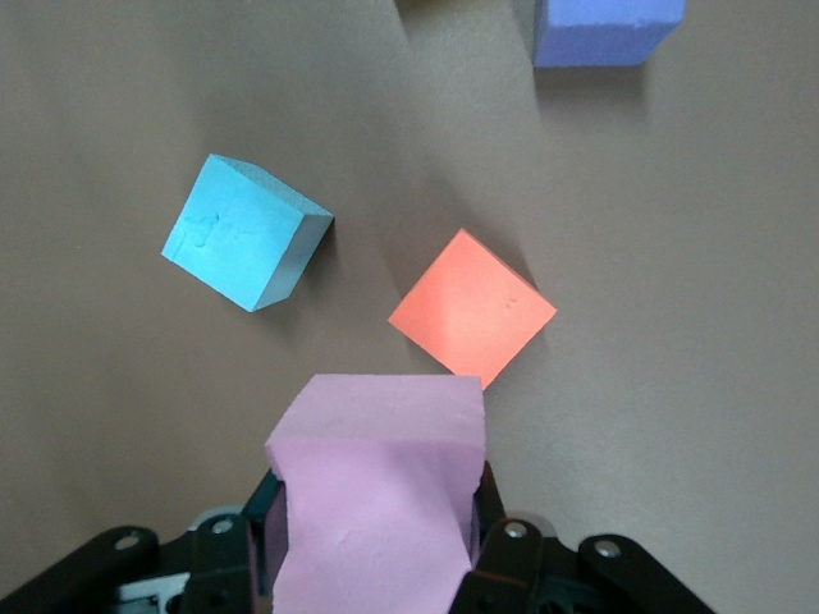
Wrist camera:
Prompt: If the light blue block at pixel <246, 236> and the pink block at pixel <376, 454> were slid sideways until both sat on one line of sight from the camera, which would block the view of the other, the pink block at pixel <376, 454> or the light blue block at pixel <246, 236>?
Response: The pink block.

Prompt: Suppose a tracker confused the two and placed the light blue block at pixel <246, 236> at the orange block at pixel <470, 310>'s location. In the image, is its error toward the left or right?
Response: Right.

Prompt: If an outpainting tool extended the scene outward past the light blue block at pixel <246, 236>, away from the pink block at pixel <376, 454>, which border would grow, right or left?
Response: Left.

